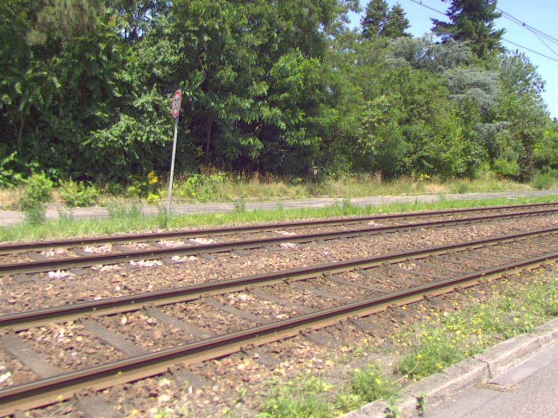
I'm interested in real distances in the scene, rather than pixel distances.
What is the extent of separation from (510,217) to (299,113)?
391 inches

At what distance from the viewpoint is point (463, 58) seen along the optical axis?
47742mm

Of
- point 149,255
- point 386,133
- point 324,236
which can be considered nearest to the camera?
point 149,255

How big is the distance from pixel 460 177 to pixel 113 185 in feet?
80.7

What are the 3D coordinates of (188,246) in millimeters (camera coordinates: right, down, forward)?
(-1588, 625, 9367)

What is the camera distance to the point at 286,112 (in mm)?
22634

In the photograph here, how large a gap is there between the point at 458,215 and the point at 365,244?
26.9 ft

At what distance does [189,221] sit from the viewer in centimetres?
1148

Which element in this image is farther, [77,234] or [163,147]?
[163,147]

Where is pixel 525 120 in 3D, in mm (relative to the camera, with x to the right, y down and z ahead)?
(19658, -6944, 45657)

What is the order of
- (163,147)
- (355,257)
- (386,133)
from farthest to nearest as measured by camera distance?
1. (386,133)
2. (163,147)
3. (355,257)

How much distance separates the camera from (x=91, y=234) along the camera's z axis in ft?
31.8

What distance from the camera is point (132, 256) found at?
25.1 ft

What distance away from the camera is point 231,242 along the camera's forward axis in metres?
9.01

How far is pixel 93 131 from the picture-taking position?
52.8 feet

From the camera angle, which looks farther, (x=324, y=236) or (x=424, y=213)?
(x=424, y=213)

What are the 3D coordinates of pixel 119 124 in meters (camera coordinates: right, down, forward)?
(-5.09, -2.60, 16.67)

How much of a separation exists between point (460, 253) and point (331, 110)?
14410mm

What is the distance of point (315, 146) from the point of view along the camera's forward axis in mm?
26774

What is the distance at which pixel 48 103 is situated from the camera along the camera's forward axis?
15.6m

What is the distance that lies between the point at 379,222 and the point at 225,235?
16.9ft

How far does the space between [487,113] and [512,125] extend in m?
3.78

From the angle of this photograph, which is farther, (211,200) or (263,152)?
(263,152)
